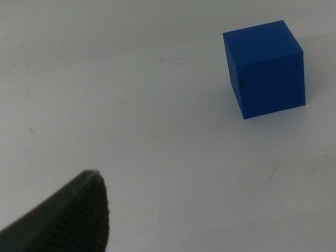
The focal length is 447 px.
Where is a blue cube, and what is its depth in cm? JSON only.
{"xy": [264, 69], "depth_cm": 32.2}
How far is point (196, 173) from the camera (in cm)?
30.9
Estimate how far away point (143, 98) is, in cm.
39.0
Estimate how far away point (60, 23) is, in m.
0.547
